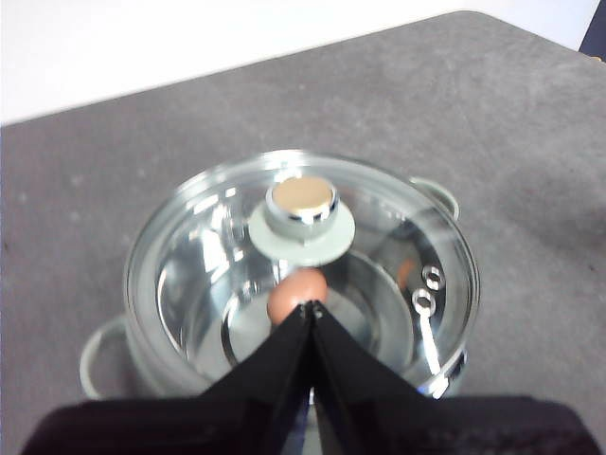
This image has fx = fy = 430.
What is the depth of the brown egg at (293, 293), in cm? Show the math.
Actual size ≈ 4.6 cm
Edges: (267, 306), (325, 279)
Size in pixels = √((325 − 267)² + (306 − 279)²) = 64 px
Depth = focal length × actual size / size in pixels = 430 × 4.6 / 64 = 30.9 cm
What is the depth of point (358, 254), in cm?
40.1
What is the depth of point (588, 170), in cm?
59.3
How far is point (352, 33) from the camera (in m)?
0.902
